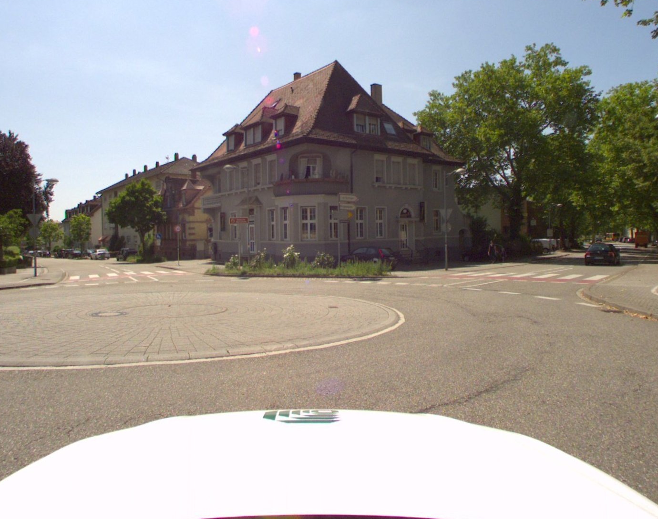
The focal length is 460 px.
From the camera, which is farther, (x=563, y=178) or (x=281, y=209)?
(x=563, y=178)

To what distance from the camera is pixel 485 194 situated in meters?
49.2

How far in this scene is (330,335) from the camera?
7.01 meters

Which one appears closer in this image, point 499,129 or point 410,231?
point 410,231

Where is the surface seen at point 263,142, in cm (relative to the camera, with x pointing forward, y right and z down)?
(3425, -500, -877)

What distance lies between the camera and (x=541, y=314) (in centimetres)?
1011

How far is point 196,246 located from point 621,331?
4371cm

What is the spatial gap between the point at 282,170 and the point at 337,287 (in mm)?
16822

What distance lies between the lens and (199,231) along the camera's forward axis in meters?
47.9

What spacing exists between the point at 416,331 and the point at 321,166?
24.5 m

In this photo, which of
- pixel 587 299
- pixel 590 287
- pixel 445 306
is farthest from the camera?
pixel 590 287

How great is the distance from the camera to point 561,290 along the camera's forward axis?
15.0m

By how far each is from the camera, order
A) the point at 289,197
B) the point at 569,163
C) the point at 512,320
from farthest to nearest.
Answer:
the point at 569,163 → the point at 289,197 → the point at 512,320

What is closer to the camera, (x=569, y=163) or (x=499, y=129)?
(x=499, y=129)

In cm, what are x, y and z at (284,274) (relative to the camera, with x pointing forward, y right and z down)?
(2150, -211, 64)

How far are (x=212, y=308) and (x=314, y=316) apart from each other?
2679mm

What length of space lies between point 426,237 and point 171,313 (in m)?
32.5

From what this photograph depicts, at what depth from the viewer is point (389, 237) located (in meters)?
34.6

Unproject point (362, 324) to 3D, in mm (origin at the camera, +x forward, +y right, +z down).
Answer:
(8195, 557, 1116)

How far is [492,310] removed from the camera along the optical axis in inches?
417

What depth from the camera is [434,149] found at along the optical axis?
42272 mm

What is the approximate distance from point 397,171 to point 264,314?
90.1ft

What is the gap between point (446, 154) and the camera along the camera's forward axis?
139ft
